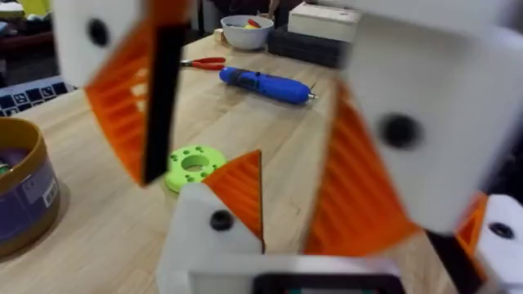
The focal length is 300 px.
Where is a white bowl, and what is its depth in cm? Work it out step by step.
Pixel: (248, 30)
Opposite edges: (223, 32), (268, 32)
Size in the image = 268 - 223 = 45 px
Actual size ≈ 12.6 cm
Depth = focal length × actual size / size in the image = 300 × 12.6 / 45 = 84.0 cm
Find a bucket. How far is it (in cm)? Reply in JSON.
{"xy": [24, 192], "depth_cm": 28.7}
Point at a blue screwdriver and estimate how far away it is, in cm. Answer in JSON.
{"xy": [265, 84], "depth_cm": 60.6}
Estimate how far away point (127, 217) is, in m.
0.357
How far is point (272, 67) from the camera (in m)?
0.772
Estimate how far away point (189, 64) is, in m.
0.750
